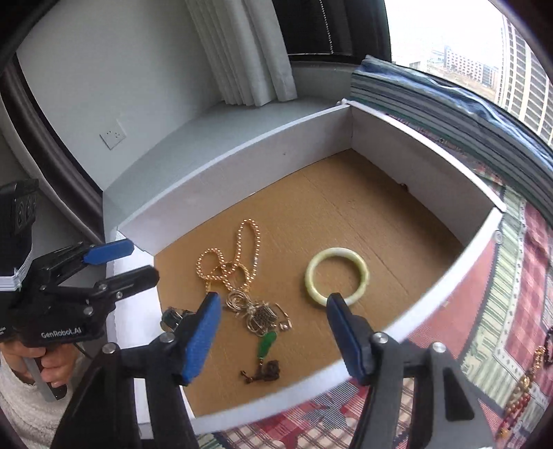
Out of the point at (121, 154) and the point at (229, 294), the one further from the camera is the point at (121, 154).
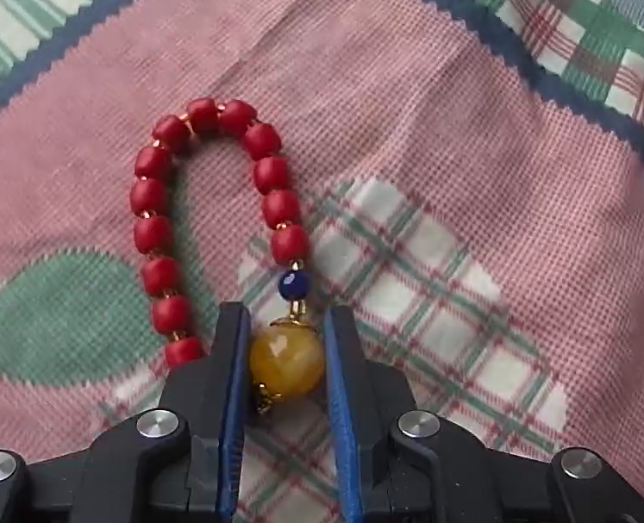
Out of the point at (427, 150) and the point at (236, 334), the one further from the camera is the point at (427, 150).
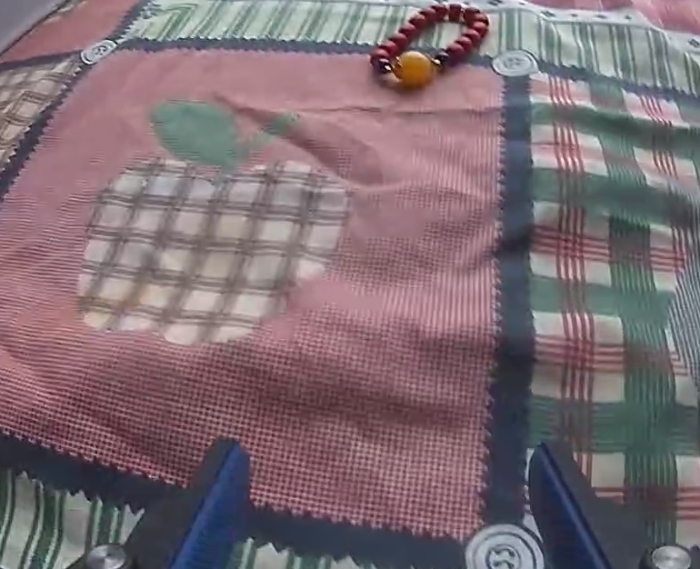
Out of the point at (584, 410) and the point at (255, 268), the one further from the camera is the point at (255, 268).
